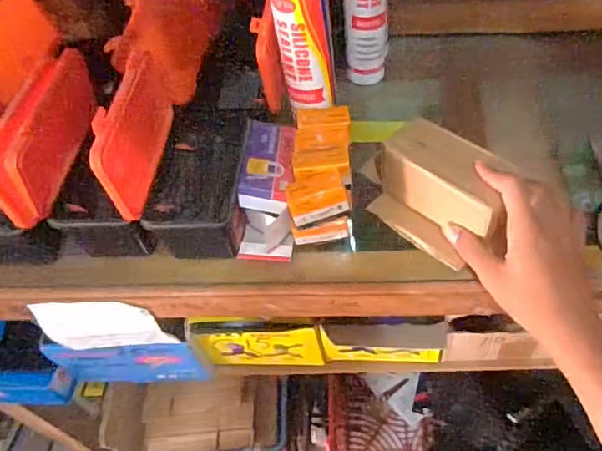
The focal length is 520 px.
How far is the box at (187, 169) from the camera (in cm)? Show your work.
Edge pixels: (217, 55), (162, 247)
True span ~ 18.4 cm
Apparent span = sqrt((217 - 162)**2 + (247 - 55)**2) = 200 px
Distance = focal length * true span / apparent span = 520 * 18.4 / 200 = 47.8 cm
